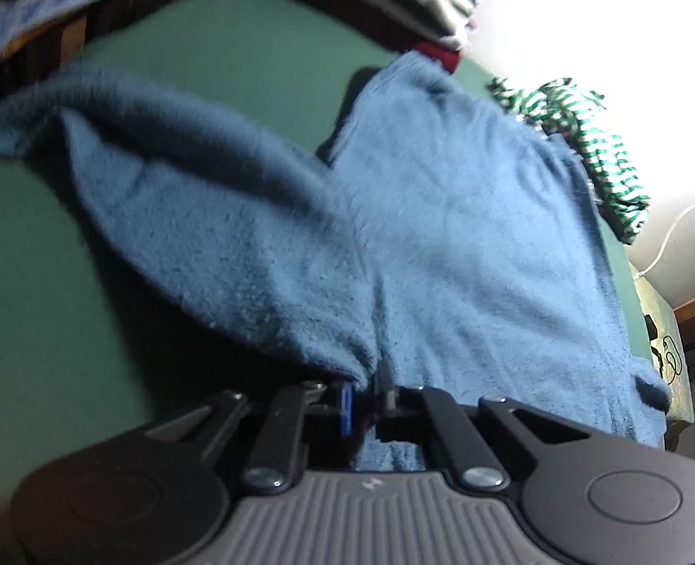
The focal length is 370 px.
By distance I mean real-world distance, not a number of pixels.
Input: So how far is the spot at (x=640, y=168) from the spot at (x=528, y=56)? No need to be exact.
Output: 42 centimetres
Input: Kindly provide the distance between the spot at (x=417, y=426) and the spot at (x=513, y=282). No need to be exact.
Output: 24 centimetres
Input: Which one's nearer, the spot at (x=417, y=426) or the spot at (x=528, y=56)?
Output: the spot at (x=417, y=426)
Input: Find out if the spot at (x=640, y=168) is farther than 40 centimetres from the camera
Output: yes
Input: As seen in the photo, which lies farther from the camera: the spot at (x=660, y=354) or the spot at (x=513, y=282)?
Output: the spot at (x=660, y=354)
